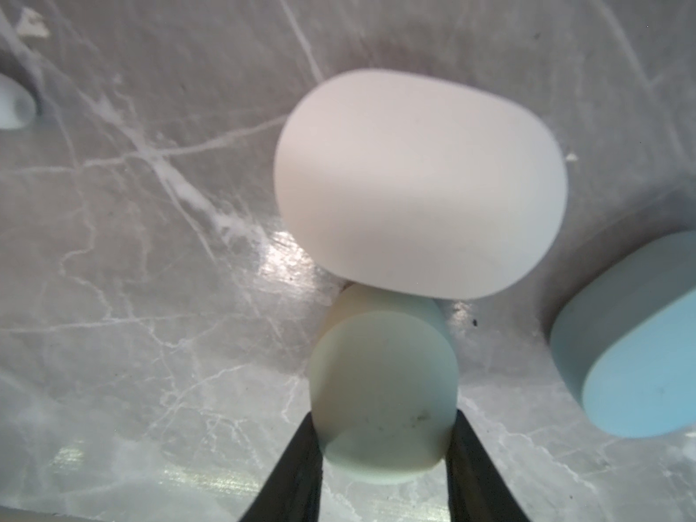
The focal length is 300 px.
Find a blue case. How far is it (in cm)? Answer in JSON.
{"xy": [686, 339], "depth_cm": 7.2}
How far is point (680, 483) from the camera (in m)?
0.131
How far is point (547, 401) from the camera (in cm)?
11.3
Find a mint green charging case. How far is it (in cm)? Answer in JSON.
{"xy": [382, 365], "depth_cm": 7.5}
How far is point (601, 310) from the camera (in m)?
0.081
